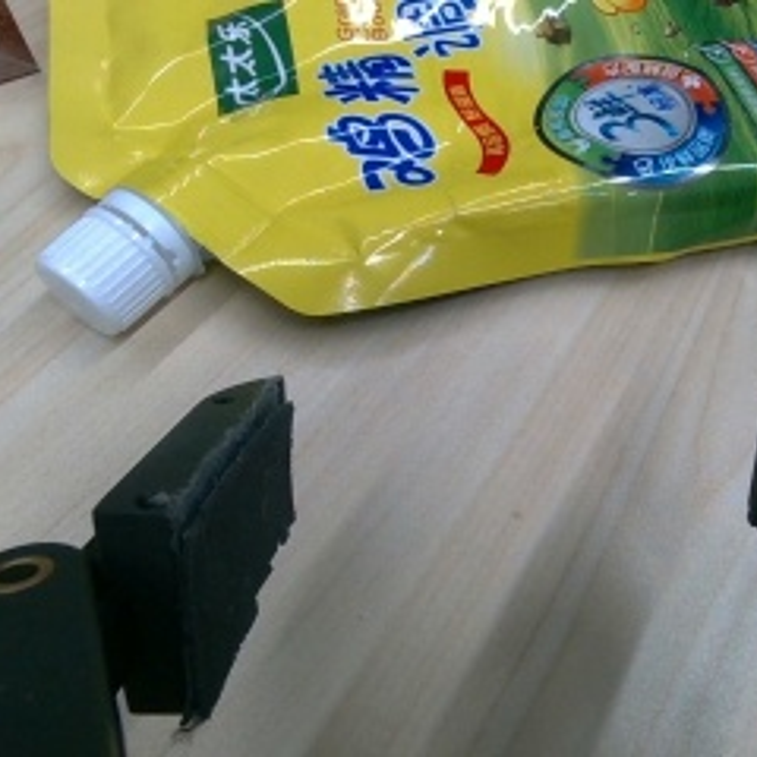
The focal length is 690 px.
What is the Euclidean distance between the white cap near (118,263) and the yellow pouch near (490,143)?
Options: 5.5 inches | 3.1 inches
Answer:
3.1 inches
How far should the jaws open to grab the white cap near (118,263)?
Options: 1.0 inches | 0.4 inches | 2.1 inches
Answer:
1.0 inches
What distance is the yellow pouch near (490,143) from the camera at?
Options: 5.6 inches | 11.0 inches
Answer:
5.6 inches
